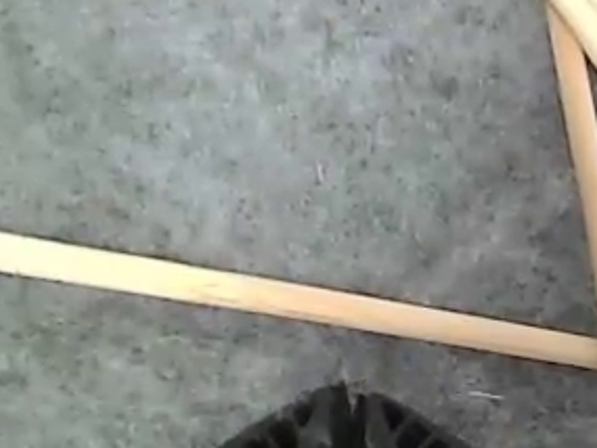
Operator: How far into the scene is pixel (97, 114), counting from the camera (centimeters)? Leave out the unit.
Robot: 15.6
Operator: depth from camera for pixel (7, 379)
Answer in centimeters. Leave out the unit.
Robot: 14.4
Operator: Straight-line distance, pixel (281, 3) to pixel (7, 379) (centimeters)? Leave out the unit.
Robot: 7.7
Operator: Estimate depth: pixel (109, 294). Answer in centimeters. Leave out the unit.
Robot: 15.0
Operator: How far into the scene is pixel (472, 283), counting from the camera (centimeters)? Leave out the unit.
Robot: 16.6
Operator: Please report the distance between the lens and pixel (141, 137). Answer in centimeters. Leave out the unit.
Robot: 15.7
